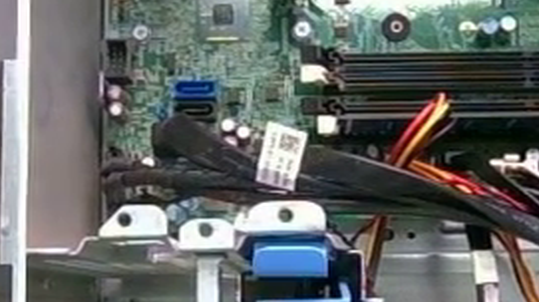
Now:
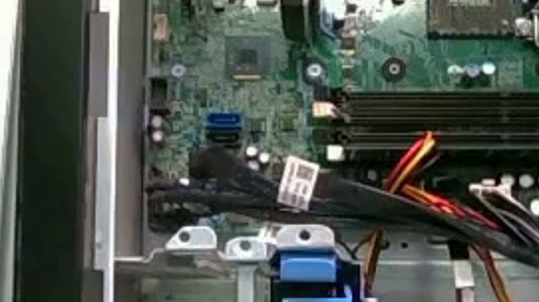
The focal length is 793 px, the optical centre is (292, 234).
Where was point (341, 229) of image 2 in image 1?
[335, 214]
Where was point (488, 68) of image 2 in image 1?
[507, 24]
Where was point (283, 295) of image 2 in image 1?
[259, 295]
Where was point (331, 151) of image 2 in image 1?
[322, 124]
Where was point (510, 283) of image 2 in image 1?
[538, 277]
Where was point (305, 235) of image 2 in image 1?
[285, 215]
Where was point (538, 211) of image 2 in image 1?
out of view
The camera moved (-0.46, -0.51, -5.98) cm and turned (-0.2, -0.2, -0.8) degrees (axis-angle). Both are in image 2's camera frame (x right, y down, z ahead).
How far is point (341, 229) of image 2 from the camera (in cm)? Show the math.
In image 1: (335, 214)
Lens distortion: small
Corrected for the turn = (335, 214) rotated by (0.2, 0.2, 0.8) degrees = (338, 212)
Shift in y = 212 - 229 = -17 px
Pixels from centre = 212 - 234 = -22 px
Depth = (focal length * move down - pixels from centre * move ahead) / shift = (793 * (-0.51) - (-22) * (-5.98)) / (-17) = (-404.43 - 131.56) / (-17) = -535.99 / (-17) = 31.5 cm
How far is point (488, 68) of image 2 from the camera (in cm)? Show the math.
In image 1: (507, 24)
Lens distortion: small
Corrected for the turn = (507, 24) rotated by (0.2, 0.2, 0.8) degrees = (513, 24)
Shift in y = 24 - 68 = -44 px
Pixels from centre = 24 - 234 = -210 px
Depth = (focal length * move down - pixels from centre * move ahead) / shift = (793 * (-0.51) - (-210) * (-5.98)) / (-44) = (-404.43 - 1255.8) / (-44) = -1660.23 / (-44) = 37.7 cm
